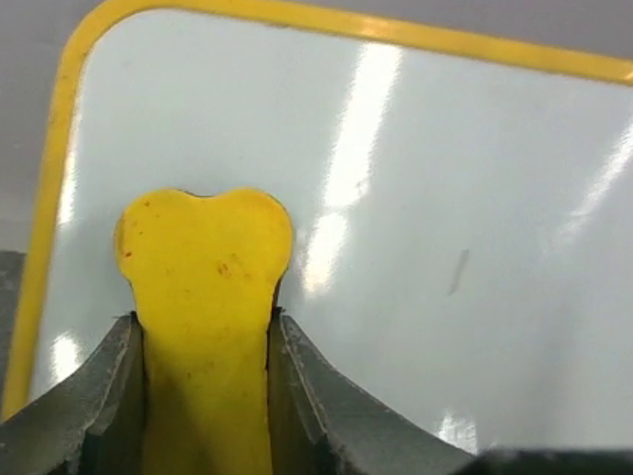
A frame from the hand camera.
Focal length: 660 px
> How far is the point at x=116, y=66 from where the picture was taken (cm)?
~14.7 centimeters
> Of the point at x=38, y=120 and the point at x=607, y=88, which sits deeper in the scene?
the point at x=38, y=120
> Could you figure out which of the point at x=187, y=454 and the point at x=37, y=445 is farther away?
the point at x=187, y=454
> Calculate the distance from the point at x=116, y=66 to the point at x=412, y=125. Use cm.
~7.0 centimeters
